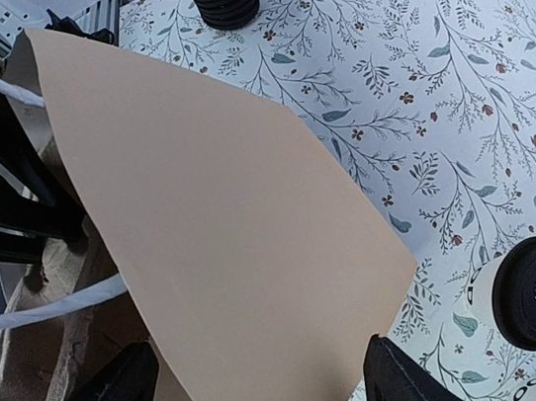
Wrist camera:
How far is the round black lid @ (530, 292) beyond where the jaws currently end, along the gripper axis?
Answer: roughly 6.4 cm
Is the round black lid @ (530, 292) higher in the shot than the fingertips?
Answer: yes
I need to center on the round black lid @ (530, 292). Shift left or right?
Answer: right
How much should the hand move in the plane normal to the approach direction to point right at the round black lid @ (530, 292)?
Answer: right 19.6 cm, then down 5.6 cm
